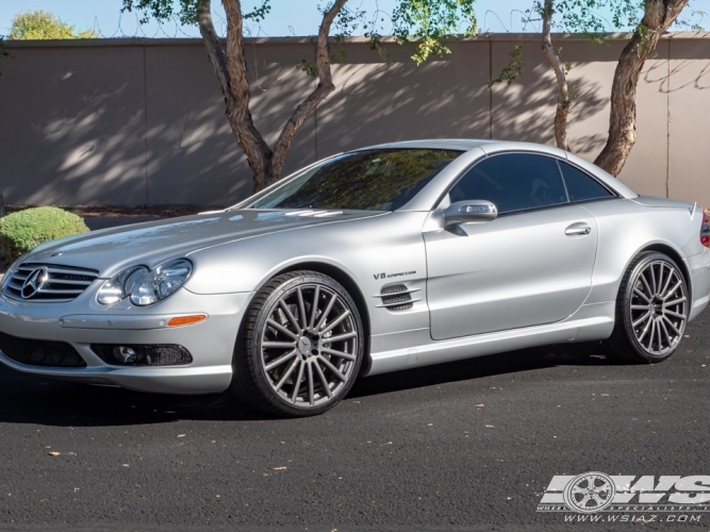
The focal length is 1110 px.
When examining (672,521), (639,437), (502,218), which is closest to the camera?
(672,521)

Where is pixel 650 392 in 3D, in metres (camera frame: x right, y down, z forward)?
(1.78, 0.76, 6.66)

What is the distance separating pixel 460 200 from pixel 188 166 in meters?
13.9

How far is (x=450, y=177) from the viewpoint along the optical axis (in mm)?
6736

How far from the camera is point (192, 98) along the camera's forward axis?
20.0 m

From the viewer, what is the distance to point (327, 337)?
599 centimetres

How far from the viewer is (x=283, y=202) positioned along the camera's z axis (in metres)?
7.20

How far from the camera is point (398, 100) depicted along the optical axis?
19.7 m

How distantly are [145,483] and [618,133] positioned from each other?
13.4 metres

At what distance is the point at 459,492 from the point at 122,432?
6.43 ft

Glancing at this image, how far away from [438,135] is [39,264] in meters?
14.2

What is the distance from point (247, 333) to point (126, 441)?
81 cm

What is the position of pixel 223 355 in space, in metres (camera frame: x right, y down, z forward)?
(-0.67, 0.46, 5.66)

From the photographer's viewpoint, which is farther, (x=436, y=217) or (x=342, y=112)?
(x=342, y=112)

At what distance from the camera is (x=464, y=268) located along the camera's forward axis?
646 cm

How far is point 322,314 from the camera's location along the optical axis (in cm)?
596

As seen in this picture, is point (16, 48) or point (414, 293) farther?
point (16, 48)

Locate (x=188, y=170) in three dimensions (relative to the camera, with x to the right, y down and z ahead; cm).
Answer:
(-302, -173, 2014)

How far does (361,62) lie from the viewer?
19.6m

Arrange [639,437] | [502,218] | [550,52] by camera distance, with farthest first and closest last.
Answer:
1. [550,52]
2. [502,218]
3. [639,437]

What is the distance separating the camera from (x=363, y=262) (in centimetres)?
611

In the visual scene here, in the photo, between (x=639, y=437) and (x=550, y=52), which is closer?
(x=639, y=437)

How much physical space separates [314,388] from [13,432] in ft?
5.18
